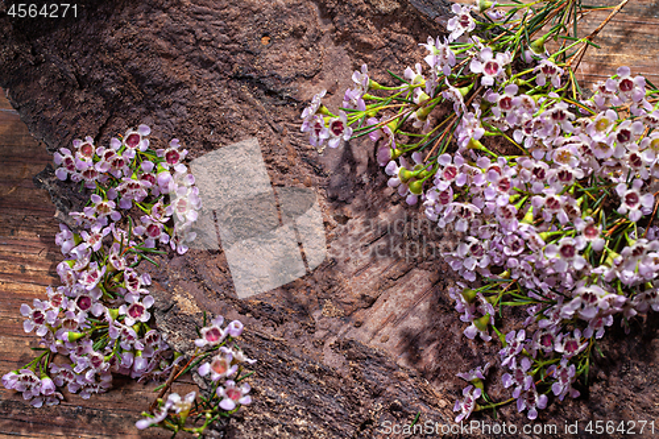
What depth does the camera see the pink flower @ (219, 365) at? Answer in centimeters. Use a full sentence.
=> Along the camera's viewing axis, the pink flower @ (219, 365) is 22.8 cm out.
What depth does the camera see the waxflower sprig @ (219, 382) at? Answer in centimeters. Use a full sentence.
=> Along the camera's viewing axis, the waxflower sprig @ (219, 382) is 23.7 cm out.
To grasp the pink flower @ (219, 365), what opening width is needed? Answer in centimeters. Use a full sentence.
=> A gripper closing on the pink flower @ (219, 365) needs an opening of about 1.4 cm.
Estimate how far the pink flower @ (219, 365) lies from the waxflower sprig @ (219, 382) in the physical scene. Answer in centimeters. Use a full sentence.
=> The distance from the waxflower sprig @ (219, 382) to the pink flower @ (219, 365) is 1.3 cm.
